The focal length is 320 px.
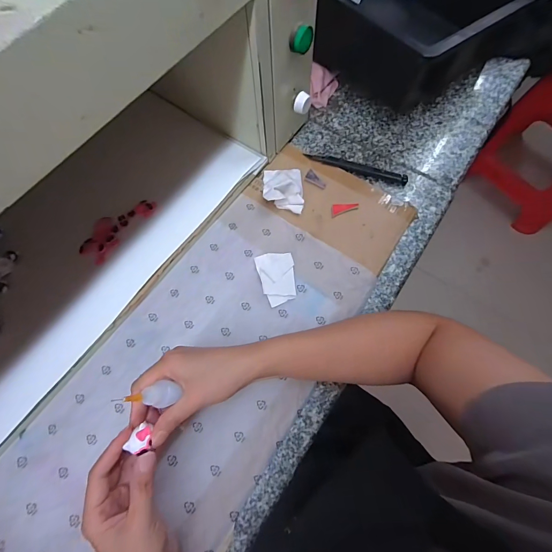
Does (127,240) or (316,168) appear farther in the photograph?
(316,168)

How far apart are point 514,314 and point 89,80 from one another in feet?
5.264

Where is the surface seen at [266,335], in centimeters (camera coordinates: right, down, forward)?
(-1.2, 7.1, 38.7)

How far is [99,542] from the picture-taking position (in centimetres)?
25.3

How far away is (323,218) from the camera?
44.2cm

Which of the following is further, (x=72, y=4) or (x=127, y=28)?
(x=127, y=28)

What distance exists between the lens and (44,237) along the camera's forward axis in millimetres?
426

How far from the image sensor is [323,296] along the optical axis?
1.312ft

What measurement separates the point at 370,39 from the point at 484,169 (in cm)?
105.9

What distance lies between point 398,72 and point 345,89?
0.142 m

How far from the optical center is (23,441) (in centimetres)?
35.1

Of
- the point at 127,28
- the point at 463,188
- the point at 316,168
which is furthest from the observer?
the point at 463,188

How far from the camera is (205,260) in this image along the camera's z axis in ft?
1.385

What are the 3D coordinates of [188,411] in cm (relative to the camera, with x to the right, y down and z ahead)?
(-7.7, 11.9, 28.5)

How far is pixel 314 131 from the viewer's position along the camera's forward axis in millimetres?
515

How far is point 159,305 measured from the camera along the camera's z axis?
1.320ft

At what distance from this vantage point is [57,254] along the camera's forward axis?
426 mm

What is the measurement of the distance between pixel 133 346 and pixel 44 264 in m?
0.167

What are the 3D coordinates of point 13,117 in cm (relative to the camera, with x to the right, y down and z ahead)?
(-14.9, -9.0, 18.4)

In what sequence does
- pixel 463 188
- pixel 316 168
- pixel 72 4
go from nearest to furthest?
pixel 72 4, pixel 316 168, pixel 463 188

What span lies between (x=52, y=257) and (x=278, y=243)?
0.297m

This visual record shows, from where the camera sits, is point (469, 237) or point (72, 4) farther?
point (469, 237)
